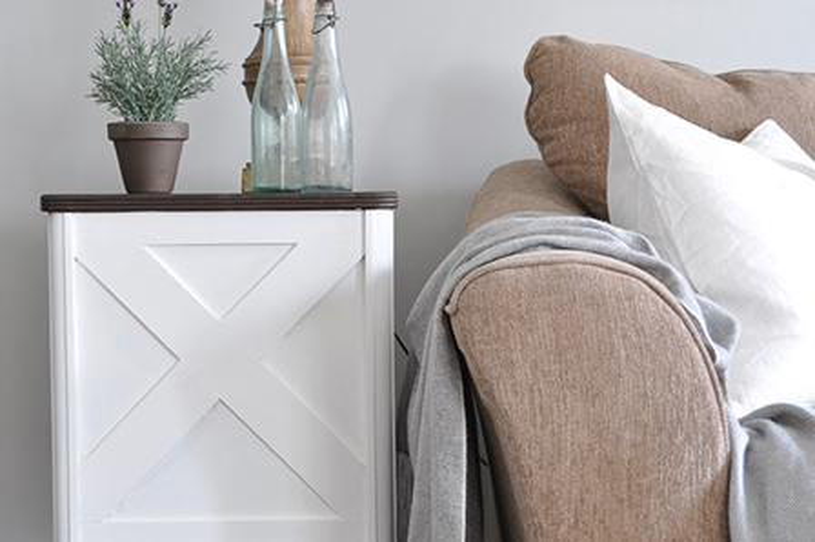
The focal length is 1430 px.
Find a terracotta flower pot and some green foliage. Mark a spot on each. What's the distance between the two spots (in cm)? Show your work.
Terracotta flower pot: pixel (148, 153), depth ~ 186.6 cm
Green foliage: pixel (151, 73), depth ~ 198.5 cm
Offset in the image plane ~ 12.2 cm
Depth offset = 198.5 - 186.6 = 11.9 cm
Distance = sqrt(offset in the image plane**2 + depth offset**2) = sqrt(12.2**2 + 11.9**2) = 17.0 cm
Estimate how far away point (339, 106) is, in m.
1.82
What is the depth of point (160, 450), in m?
1.74
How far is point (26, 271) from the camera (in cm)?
216.9
